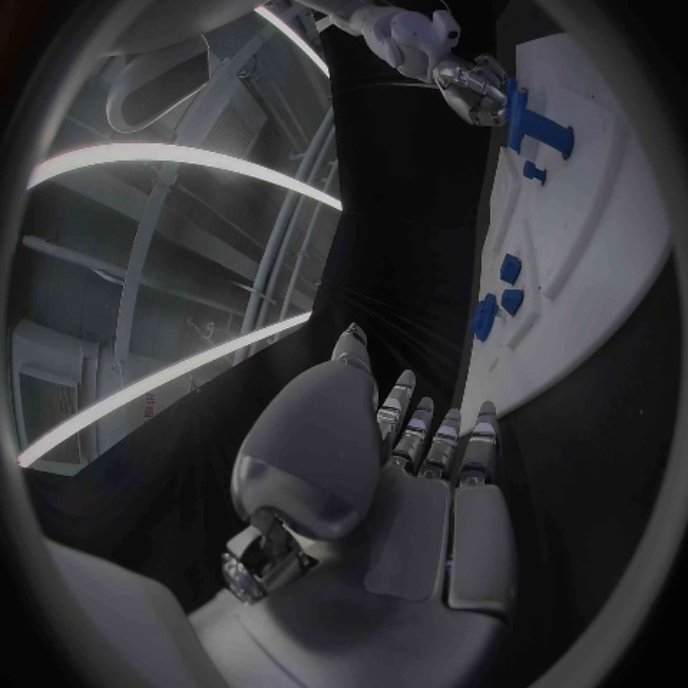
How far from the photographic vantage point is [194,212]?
1469 mm

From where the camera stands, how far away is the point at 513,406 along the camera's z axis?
10.7cm

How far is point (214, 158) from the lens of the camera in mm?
938

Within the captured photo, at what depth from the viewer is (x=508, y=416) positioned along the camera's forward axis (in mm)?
118

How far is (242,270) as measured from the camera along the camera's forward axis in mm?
2155

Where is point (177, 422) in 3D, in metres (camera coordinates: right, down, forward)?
(-0.771, 0.283, 0.659)

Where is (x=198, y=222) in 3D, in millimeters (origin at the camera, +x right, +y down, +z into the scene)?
(-1563, -1035, 1550)

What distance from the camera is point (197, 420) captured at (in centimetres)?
70.4

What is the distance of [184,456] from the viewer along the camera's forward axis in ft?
1.85

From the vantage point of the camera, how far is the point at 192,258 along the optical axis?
1.63 meters

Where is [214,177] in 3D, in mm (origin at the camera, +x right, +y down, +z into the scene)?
(-1394, -1422, 1479)

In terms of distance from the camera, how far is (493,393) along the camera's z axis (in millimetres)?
151
